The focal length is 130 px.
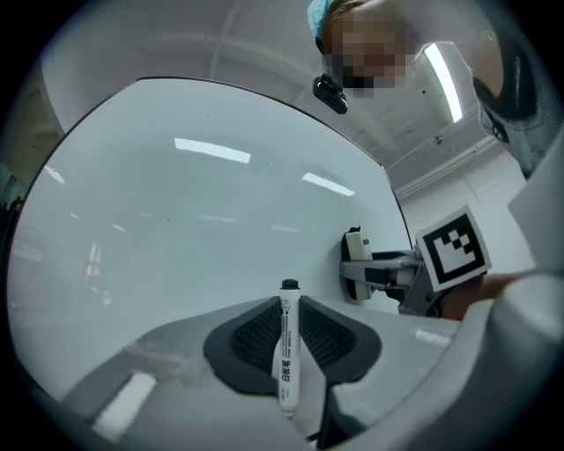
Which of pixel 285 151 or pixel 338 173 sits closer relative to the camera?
pixel 285 151

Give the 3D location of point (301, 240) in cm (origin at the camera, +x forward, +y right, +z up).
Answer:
(20.5, 2.8, -2.0)

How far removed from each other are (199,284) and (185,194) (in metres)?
0.11

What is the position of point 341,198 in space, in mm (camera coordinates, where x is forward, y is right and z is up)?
(292, 133, 67)

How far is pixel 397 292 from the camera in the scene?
157 mm

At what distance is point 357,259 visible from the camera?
190mm

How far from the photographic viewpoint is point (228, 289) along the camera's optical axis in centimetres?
13.8

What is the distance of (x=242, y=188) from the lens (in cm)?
18.8

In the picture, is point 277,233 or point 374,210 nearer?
point 277,233

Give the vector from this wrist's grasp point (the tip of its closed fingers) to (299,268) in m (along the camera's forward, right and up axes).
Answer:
(0.077, 0.014, -0.006)

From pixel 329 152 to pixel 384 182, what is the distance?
0.36 metres

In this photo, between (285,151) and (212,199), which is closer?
(212,199)

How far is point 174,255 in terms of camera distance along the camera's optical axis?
12.3 cm

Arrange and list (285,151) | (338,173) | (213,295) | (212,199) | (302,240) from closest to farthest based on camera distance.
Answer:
1. (213,295)
2. (212,199)
3. (302,240)
4. (285,151)
5. (338,173)

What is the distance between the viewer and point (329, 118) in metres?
1.75

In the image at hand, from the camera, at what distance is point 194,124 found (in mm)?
181

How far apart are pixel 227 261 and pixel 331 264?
0.17 meters

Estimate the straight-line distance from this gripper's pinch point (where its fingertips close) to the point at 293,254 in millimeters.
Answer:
82

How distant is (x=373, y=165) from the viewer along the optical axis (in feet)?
1.68

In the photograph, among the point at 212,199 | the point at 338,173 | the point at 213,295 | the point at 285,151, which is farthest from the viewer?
the point at 338,173

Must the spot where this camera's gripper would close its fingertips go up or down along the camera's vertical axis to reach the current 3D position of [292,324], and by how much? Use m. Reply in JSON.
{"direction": "down", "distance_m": 0.024}

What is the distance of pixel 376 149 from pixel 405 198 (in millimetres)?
1318

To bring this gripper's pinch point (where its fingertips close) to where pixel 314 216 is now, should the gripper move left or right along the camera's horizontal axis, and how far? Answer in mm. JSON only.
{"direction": "right", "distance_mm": 46}

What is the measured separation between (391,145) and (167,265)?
3.04 metres

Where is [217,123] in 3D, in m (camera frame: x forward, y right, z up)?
(0.206, -0.131, 0.203)

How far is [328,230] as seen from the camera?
0.781 ft

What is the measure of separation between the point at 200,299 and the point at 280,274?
0.10m
